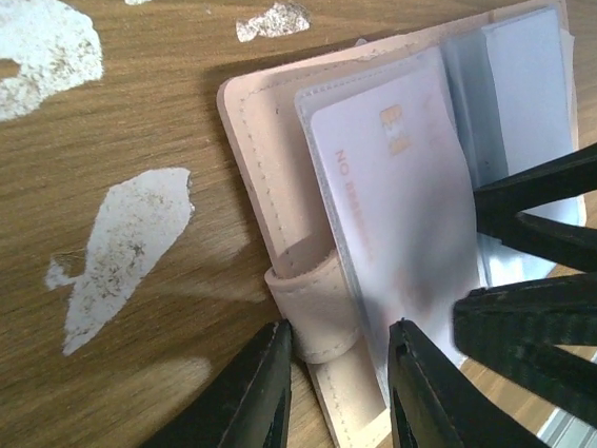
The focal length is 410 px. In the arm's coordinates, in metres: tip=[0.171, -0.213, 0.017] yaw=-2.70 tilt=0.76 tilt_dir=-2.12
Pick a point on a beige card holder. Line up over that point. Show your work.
Beige card holder: at (256, 102)
Where the gripper would land: (338, 347)
Offset right in the image ≈ -0.017 m
Offset up in the image ≈ 0.055 m
Image right, in the arm's axes = (cos(yaw), sin(yaw)) = (cos(-2.70), sin(-2.70)) = (-0.904, -0.427)
Image up, in the arm's axes = (-sin(yaw), cos(yaw)) = (0.427, -0.904)
Move = offset right × image right + offset up × image up = -0.017 × (-0.904, -0.427) + 0.055 × (0.427, -0.904) = (0.039, -0.042) m
Target = tip + move = (0.171, -0.213) + (0.039, -0.042) = (0.210, -0.255) m
Length of the move = √(0.039² + (-0.042)²) = 0.057 m
Lined up already (within 0.02 m)? 0.057 ≥ 0.02, so no
